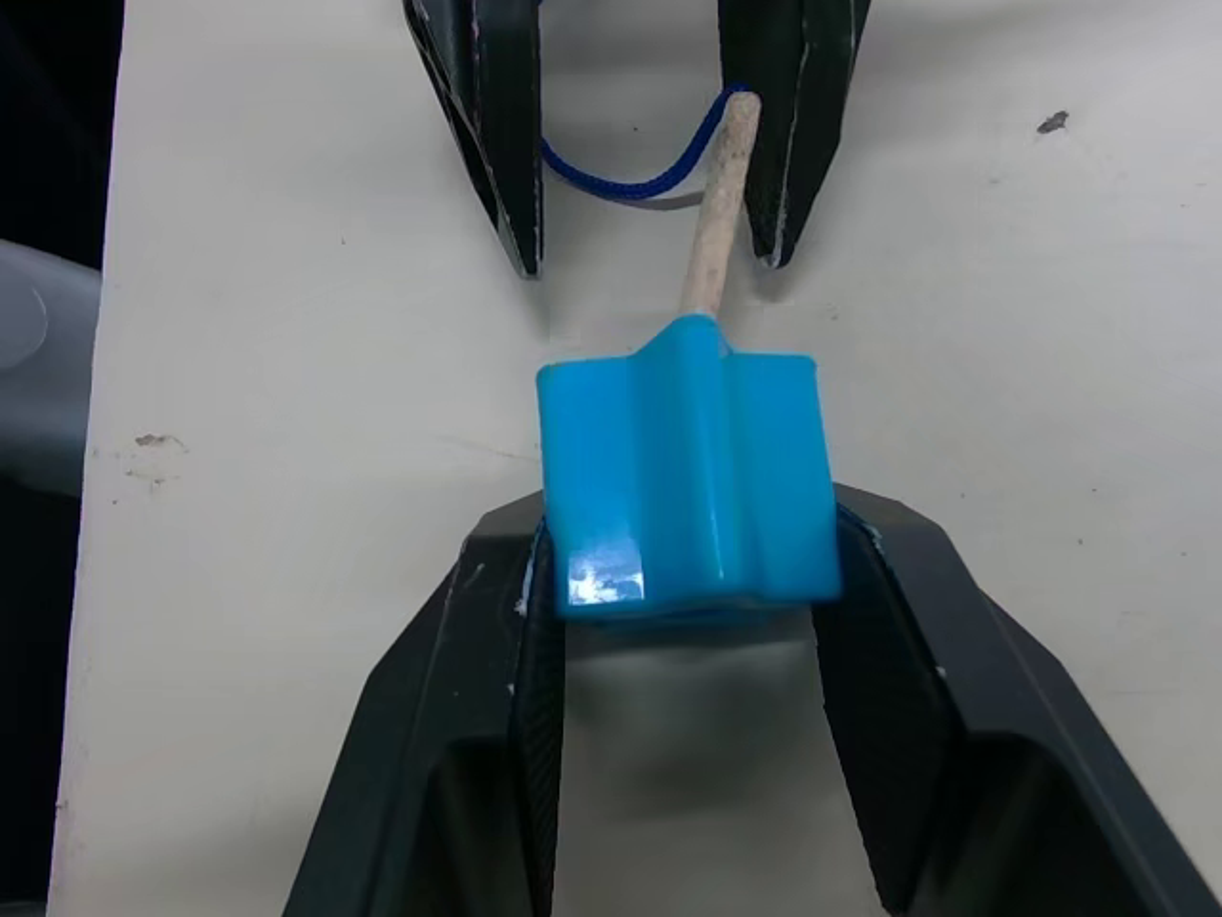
The estimated width of the blue block is 0.031 meters.
From the look of it, the blue block is 0.074 meters from the camera.
